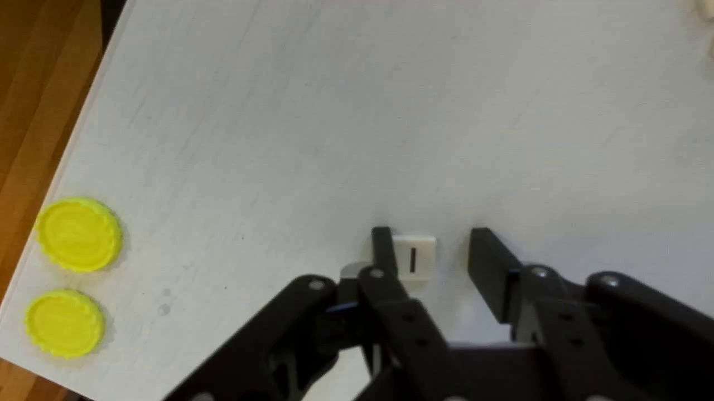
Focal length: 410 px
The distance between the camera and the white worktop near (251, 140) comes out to 160 mm.
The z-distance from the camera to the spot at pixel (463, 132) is 158 mm.
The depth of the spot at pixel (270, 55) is 151 mm.
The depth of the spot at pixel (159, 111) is 157 mm.
